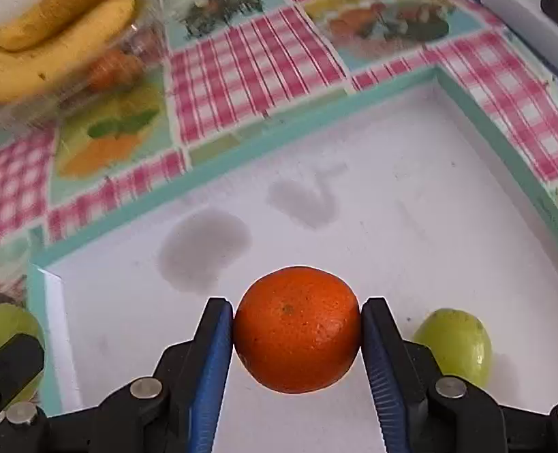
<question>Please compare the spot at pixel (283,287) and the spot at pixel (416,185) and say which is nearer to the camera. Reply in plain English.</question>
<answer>Should be the spot at pixel (283,287).</answer>
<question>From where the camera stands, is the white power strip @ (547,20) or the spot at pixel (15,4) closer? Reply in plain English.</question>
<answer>It looks like the white power strip @ (547,20) is nearer.</answer>
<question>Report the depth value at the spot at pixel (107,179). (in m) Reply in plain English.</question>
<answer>0.29 m or so.</answer>
